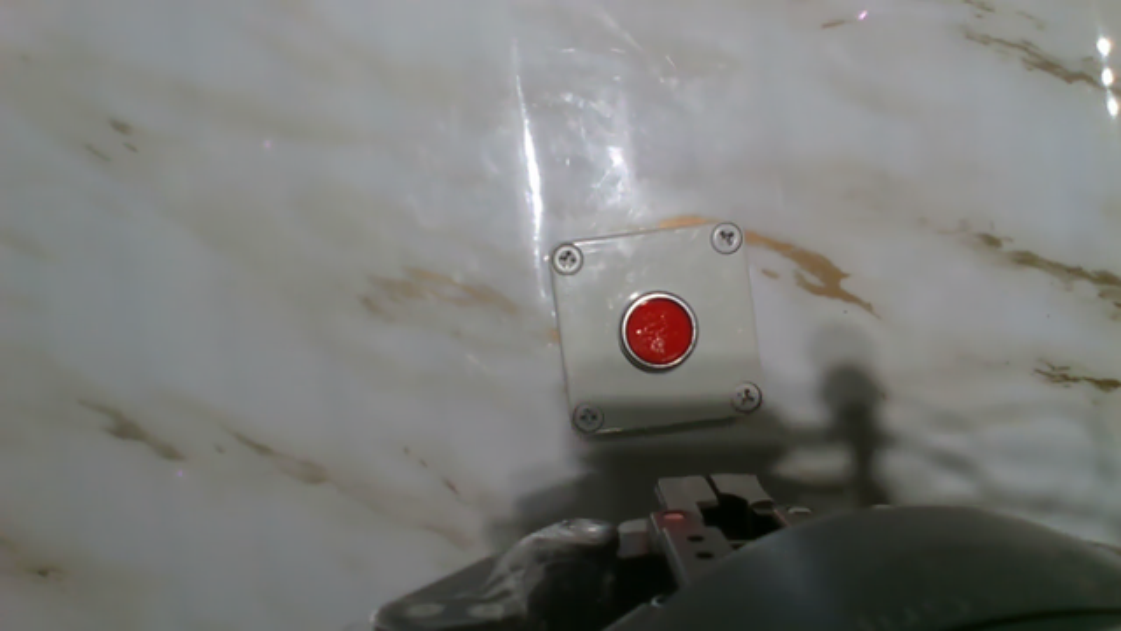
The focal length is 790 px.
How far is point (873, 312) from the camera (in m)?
0.378
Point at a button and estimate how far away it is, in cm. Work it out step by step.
Location: (661, 330)
Edges: (658, 295), (658, 368)
Apparent size = 368 - 295 = 73 px
True size ≈ 2.7 cm
Depth = focal length * true size / apparent size = 790 * 2.7 / 73 = 29.2 cm
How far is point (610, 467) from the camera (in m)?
0.382
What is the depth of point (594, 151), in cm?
37.6
